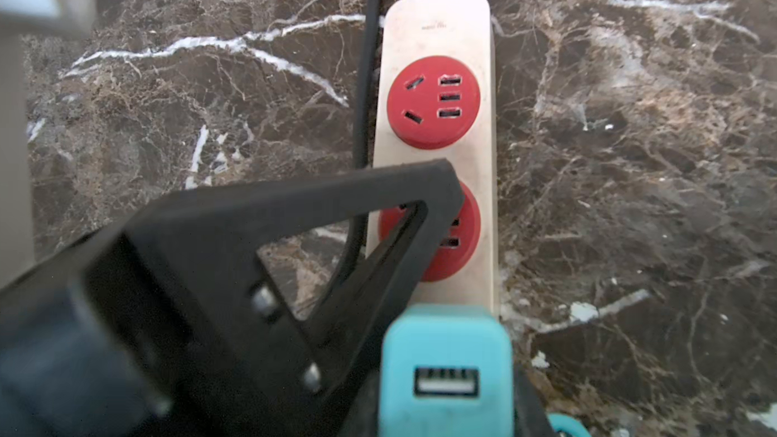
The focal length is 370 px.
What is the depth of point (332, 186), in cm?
9.2
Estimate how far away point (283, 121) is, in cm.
20.1
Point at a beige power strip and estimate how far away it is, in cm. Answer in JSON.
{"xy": [441, 24], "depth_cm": 15.5}
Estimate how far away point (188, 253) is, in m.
0.069
